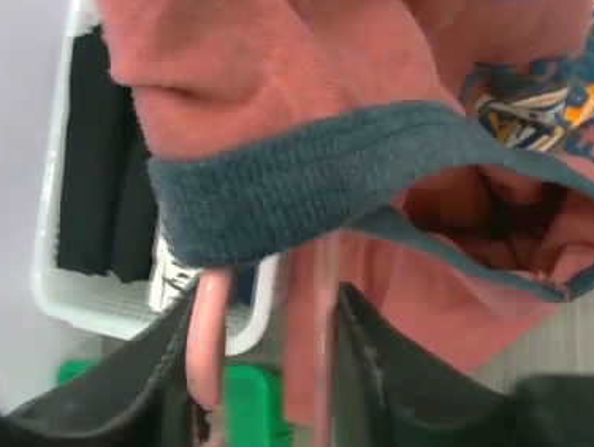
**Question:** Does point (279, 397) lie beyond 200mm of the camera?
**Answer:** Yes.

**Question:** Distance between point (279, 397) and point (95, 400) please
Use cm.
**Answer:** approx 48cm

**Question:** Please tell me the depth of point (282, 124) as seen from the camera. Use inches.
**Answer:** Close to 4in.

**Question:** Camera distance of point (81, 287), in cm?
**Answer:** It's about 58cm away.

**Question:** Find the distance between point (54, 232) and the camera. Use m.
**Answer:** I'd say 0.59m.

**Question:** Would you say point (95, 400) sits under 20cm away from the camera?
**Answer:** Yes.

